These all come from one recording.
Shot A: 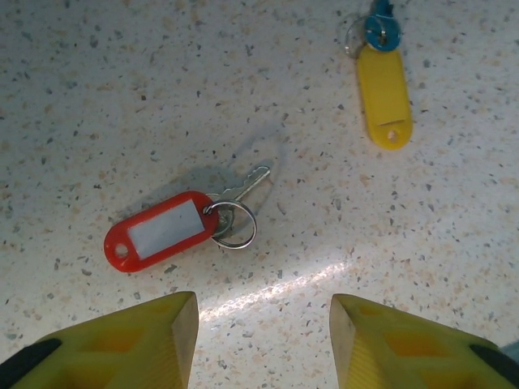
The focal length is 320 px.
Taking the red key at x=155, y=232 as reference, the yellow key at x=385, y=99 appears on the right side in the photo.
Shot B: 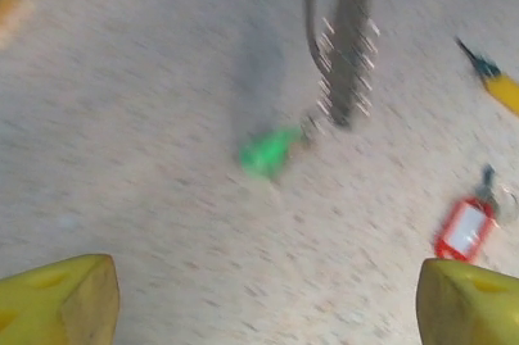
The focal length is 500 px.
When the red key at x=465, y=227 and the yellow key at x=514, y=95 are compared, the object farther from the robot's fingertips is the yellow key.
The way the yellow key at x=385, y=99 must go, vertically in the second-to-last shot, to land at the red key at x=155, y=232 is down.
